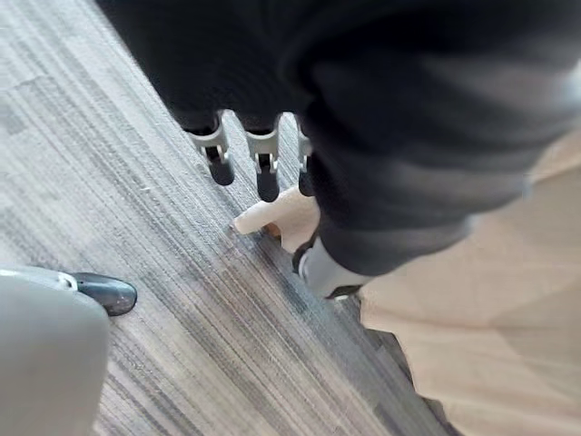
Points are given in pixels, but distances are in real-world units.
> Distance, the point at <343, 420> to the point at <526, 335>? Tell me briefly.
About 19.7 inches, straight-line.
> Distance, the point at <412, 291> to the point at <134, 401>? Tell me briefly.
About 19.7 inches, straight-line.
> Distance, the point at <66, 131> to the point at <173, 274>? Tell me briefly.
About 12.2 inches, straight-line.
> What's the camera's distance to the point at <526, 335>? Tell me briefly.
Estimated at 10.9 inches.
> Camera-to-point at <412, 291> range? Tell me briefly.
I'd say 13.9 inches.
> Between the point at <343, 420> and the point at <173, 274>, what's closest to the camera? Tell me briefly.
That would be the point at <173, 274>.
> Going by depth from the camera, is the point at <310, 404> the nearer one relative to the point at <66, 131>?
Nope.
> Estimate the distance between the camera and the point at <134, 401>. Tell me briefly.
Its depth is about 18.9 inches.
